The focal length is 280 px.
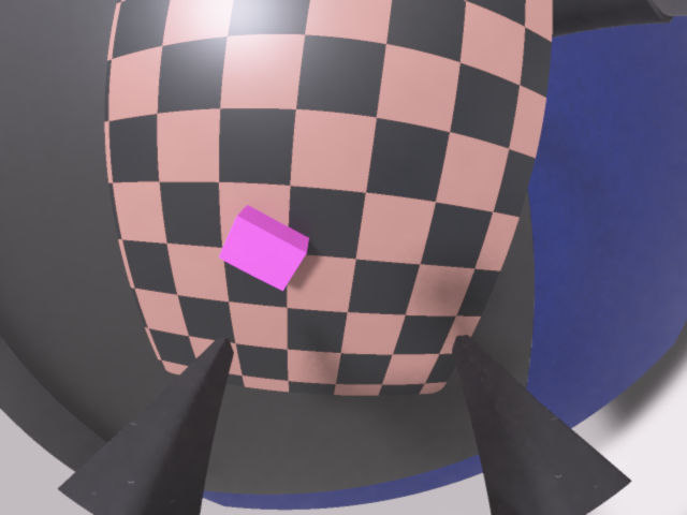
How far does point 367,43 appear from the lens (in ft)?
0.350

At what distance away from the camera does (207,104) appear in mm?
116

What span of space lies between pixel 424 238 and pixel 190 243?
0.462 ft

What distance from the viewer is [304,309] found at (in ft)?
0.583

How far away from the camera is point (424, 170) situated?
13.8cm

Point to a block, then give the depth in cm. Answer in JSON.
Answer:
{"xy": [264, 247], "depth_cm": 13.6}

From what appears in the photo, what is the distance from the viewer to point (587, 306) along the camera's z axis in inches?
51.52

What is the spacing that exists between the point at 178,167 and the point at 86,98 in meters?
0.093

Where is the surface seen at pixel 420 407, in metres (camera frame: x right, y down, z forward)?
(0.078, 0.151, 0.245)

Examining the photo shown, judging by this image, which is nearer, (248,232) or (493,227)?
(248,232)

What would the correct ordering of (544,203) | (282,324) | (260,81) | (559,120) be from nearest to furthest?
(260,81) < (282,324) < (559,120) < (544,203)

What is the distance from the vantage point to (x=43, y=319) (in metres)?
0.184

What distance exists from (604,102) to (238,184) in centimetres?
157.5

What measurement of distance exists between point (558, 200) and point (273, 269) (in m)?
1.333

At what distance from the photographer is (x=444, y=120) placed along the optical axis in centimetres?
12.6

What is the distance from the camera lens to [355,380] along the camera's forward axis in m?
0.215

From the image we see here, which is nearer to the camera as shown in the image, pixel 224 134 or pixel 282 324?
pixel 224 134

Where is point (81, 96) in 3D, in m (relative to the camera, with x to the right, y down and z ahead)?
(-0.169, -0.104, 0.099)
